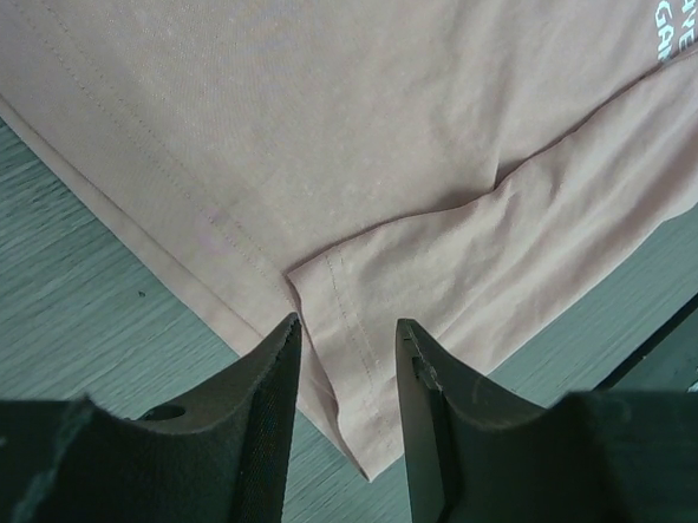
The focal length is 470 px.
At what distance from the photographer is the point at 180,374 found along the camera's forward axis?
0.656 feet

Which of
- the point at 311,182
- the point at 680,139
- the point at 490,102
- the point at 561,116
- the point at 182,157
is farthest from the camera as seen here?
the point at 680,139

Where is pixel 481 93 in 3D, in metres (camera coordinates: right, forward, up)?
(0.062, 0.215, 0.078)

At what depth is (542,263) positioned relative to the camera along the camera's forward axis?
0.888 feet

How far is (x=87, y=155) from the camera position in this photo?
155 millimetres

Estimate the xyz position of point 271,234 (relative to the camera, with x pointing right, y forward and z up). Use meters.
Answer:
(-0.033, 0.196, 0.011)

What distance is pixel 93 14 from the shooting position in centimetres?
14.3

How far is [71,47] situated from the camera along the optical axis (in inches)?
5.65

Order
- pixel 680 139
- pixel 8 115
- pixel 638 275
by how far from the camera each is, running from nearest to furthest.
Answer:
pixel 8 115
pixel 680 139
pixel 638 275

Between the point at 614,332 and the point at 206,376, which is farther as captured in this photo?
the point at 614,332

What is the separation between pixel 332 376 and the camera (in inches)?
8.96

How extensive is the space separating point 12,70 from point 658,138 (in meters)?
0.32

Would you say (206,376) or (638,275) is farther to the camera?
(638,275)

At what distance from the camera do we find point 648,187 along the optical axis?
298 mm

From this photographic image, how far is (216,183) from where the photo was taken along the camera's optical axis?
7.03 inches

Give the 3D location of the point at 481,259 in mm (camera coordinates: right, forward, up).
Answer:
(67, 234, 1)

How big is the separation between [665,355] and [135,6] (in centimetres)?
48.8

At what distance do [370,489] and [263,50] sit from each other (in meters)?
0.25

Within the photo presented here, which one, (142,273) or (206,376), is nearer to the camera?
(142,273)

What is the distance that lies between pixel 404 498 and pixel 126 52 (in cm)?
29.8

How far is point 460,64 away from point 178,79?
120 millimetres

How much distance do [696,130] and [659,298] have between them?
14.8 centimetres

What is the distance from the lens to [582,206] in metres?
0.27
